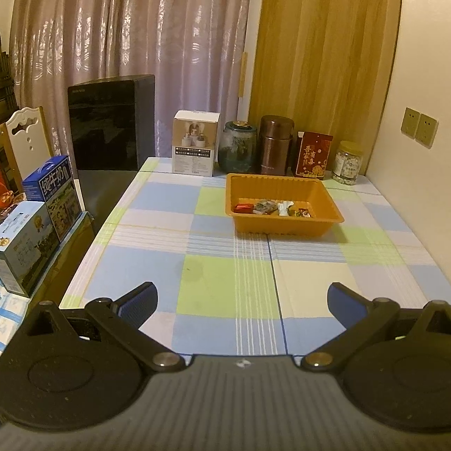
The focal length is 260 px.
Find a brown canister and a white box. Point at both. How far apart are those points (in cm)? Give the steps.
Brown canister: pixel (276, 130), depth ≈ 78.5 cm
White box: pixel (194, 130), depth ≈ 73.5 cm
Gap across the image ≈ 24.8 cm
Depth gap = 78.5 - 73.5 = 5.0 cm
Straight-line distance = sqrt(gap across the image^2 + depth gap^2) = sqrt(24.8^2 + 5.0^2) = 25.3 cm
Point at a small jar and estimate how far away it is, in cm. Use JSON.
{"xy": [349, 152], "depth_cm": 83.8}
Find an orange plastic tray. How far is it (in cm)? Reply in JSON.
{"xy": [308, 193], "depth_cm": 74.2}
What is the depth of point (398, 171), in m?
0.77
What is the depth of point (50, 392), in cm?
3.8
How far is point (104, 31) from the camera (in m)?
1.18
